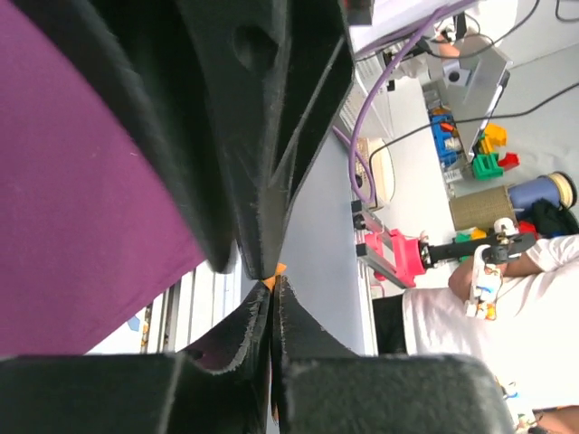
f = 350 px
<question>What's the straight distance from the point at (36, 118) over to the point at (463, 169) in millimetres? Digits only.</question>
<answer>2650</answer>
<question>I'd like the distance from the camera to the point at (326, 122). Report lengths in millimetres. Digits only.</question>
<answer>116</answer>
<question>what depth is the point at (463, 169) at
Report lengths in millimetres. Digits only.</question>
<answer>2493</answer>
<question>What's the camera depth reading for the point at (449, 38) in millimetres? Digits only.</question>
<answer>740</answer>
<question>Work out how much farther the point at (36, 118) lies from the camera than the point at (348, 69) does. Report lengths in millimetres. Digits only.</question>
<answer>138</answer>
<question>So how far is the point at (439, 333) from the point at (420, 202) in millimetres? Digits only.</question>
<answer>1425</answer>
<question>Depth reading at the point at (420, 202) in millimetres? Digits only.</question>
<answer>2385</answer>
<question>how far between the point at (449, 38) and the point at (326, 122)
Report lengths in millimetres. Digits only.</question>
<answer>784</answer>
